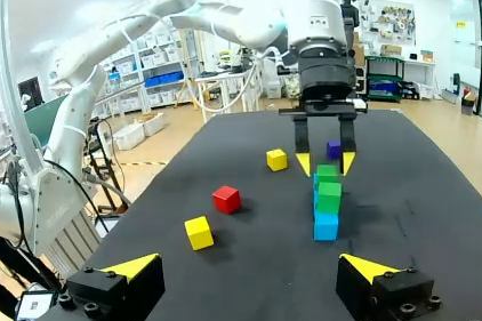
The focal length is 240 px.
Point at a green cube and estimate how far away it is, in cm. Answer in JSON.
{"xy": [328, 192], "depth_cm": 29.9}
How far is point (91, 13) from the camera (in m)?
3.149
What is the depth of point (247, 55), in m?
2.230
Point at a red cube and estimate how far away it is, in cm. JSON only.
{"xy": [226, 199], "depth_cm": 36.5}
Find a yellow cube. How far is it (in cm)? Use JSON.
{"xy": [197, 227], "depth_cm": 31.0}
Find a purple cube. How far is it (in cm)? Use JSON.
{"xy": [334, 146], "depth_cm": 48.3}
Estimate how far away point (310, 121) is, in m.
0.704
